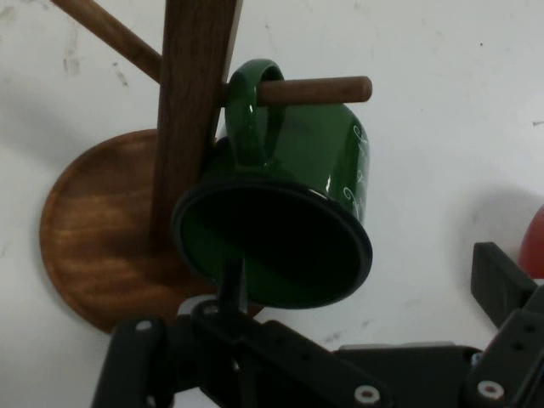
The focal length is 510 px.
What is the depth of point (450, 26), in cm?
52.4
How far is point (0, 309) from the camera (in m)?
0.287
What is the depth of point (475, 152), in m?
0.443
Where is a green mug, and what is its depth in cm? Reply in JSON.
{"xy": [280, 217], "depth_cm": 31.1}
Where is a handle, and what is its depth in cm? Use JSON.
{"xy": [250, 146], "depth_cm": 22.0}
